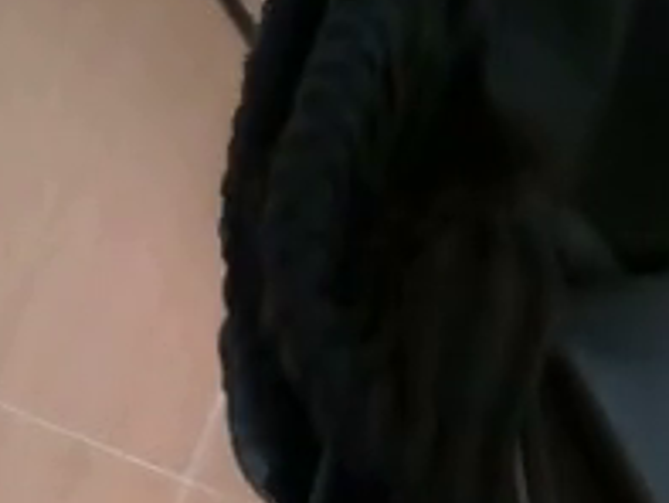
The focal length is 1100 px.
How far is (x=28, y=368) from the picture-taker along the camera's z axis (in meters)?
1.477

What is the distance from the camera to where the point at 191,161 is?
1.506 m

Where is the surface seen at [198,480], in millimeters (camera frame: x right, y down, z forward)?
(-169, 289, 1370)

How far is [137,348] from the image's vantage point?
144.7 centimetres

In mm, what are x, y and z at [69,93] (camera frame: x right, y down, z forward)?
(-365, -213, 1585)

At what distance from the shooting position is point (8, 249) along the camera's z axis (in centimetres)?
153.7

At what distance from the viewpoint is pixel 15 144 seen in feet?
5.196

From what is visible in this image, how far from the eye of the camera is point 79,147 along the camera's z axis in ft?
5.101

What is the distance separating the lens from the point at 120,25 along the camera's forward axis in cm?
159.5

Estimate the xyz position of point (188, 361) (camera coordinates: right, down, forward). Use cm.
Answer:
(-18.6, 14.4, 142.3)

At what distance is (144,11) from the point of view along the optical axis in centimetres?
159.2

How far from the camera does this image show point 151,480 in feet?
4.543
